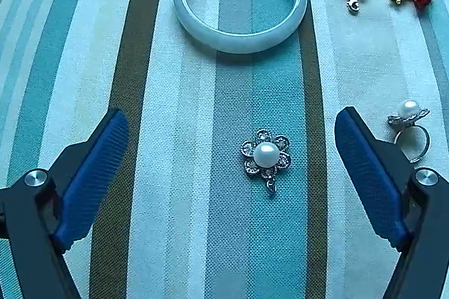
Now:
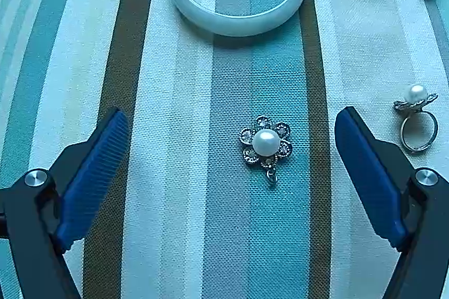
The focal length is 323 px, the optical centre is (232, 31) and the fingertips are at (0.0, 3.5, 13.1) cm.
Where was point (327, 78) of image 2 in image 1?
[324, 94]
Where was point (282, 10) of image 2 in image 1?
[283, 28]
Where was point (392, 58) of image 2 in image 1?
[386, 75]
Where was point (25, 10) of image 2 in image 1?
[32, 23]
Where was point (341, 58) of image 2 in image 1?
[338, 75]
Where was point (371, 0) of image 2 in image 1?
[367, 18]
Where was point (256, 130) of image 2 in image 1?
[257, 143]
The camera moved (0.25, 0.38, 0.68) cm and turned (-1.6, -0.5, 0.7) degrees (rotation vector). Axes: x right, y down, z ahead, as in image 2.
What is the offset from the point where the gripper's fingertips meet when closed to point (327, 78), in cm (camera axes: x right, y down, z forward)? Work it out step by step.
In image 1: (324, 94)
Lens distortion: small
Corrected for the turn = (324, 94) rotated by (1.6, 0.5, -0.7) degrees = (327, 84)
Shift in y = 84 - 78 = 6 px, too small to triangulate
Estimated depth: about 13.6 cm
Right of the camera: about 4.2 cm
Down from the camera: about 2.1 cm
From the fingertips = (right, down, depth) - fingertips = (4.2, 2.1, 13.6) - (0.0, 3.5, 13.1) = (4.2, -1.4, 0.5) cm
Between the fingers? maybe
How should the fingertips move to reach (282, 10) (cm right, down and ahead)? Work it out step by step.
In image 1: (283, 28)
Lens distortion: small
Corrected for the turn = (283, 28) rotated by (1.6, 0.5, -0.7) degrees = (286, 18)
Shift in y = 18 - 10 = 8 px, too small to triangulate
Estimated depth: about 14.4 cm
Right of the camera = (x - centre x) * depth / focal length = (282 - 232) * 14.4 / 323 = 2.2 cm
Down from the camera = (y - centre y) * depth / focal length = (10 - 31) * 14.4 / 323 = -0.9 cm
From the fingertips = (right, down, depth) - fingertips = (2.2, -0.9, 14.4) - (0.0, 3.5, 13.1) = (2.2, -4.4, 1.3) cm
Between the fingers? no
